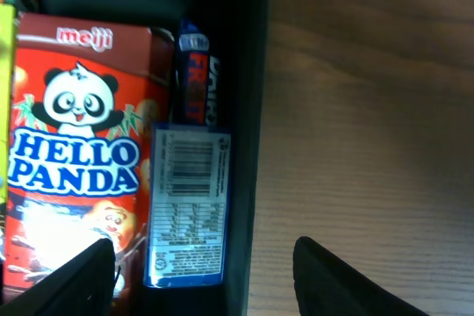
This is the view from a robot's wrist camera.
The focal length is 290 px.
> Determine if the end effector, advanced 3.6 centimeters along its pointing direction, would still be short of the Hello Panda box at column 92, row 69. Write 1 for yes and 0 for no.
1
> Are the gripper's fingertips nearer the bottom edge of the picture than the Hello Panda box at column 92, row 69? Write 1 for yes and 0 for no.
1
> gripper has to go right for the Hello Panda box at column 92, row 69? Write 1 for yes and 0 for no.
0
